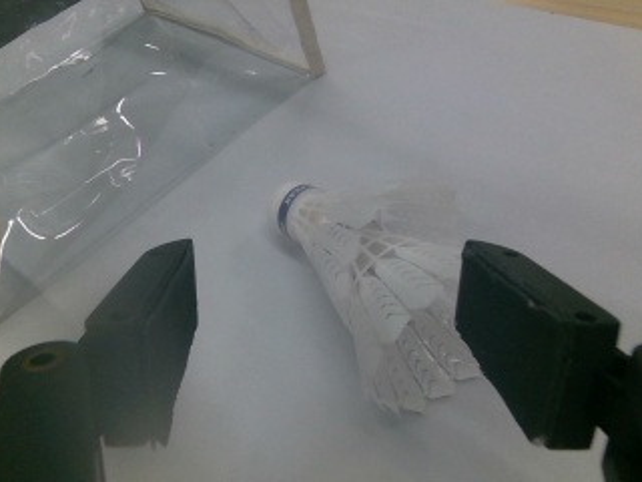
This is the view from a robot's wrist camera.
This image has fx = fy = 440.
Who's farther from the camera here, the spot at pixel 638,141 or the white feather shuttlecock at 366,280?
the spot at pixel 638,141

